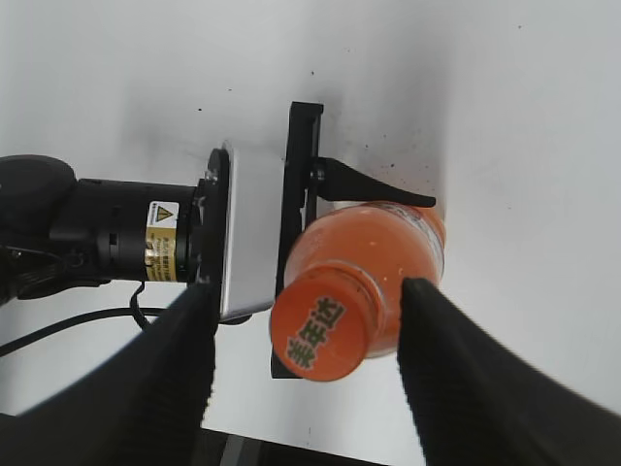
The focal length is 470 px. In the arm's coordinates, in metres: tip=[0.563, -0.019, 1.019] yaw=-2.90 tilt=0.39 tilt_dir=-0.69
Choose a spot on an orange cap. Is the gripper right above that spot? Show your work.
Orange cap: pixel (322, 315)
Spot straight below the gripper: (316, 304)
Offset right in the image ≈ 0.002 m
Offset up in the image ≈ -0.003 m
Image right, in the arm's axes = (cos(yaw), sin(yaw)) = (cos(-2.90), sin(-2.90)) = (-0.971, -0.239)
Image up, in the arm's axes = (-sin(yaw), cos(yaw)) = (0.239, -0.971)
Move = offset right · image right + offset up · image up = 0.002 · (-0.971, -0.239) + (-0.003) · (0.239, -0.971) = (-0.003, 0.002) m
Goal = tip + move = (0.563, -0.019) + (-0.003, 0.002) = (0.560, -0.017) m
Length of the move = √((-0.003)² + 0.002²) = 0.004 m
Lined up (within 0.02 m)? 0.004 < 0.02, so yes
